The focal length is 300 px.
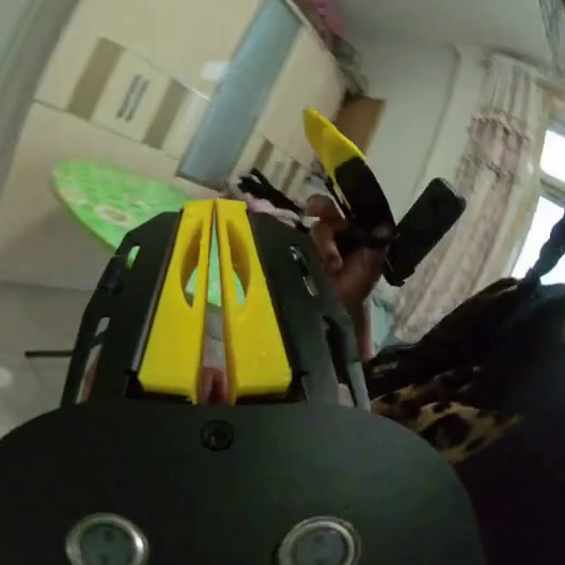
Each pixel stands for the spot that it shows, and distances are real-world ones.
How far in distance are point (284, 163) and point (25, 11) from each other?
2055 mm

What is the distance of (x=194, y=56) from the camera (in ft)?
3.74

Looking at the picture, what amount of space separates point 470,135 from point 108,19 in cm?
262.7

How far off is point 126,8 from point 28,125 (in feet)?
2.14

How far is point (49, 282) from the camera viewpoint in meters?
1.23

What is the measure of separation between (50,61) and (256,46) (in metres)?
1.19

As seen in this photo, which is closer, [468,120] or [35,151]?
[35,151]

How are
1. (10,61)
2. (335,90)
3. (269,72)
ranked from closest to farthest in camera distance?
(10,61) → (269,72) → (335,90)

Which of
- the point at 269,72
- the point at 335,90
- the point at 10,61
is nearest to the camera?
the point at 10,61

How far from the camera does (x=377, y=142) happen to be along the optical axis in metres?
2.52

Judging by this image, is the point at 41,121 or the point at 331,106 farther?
the point at 331,106

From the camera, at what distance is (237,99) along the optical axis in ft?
5.02

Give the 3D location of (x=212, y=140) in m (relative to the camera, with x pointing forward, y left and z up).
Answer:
(1.564, 0.388, 0.813)

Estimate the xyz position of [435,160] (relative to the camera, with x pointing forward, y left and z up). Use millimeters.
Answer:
(2262, -1326, 912)

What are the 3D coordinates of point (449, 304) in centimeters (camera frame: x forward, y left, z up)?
(216.5, -125.4, -22.0)

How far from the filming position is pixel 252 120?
1725 mm

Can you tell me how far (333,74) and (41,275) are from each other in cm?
259.4

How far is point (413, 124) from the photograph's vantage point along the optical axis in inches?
92.63

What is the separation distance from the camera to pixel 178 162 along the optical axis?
147.6cm

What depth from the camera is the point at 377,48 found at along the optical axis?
7.866 ft

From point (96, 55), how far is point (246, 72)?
0.92 m

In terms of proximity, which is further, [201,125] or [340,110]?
[340,110]

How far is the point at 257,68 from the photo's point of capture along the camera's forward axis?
4.923 ft
